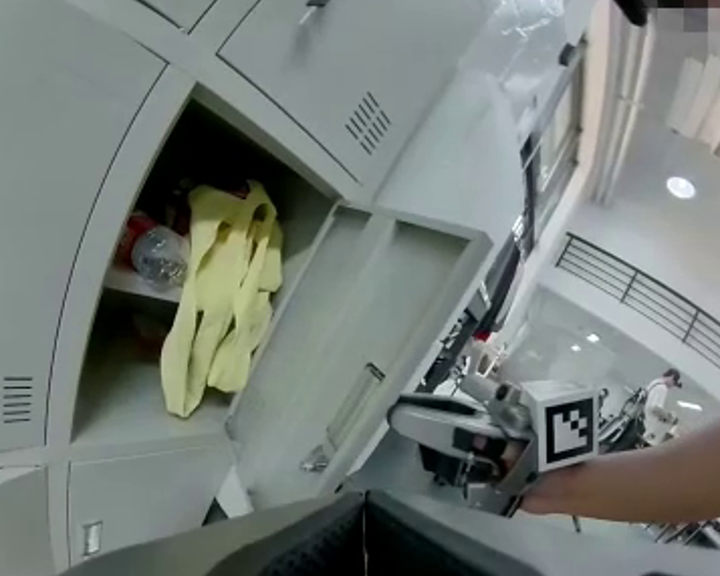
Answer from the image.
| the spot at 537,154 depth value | 2.92 metres. |
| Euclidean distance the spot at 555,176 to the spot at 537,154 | 1.61 metres. |
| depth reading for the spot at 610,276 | 4.70 metres. |
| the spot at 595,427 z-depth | 0.21 metres. |
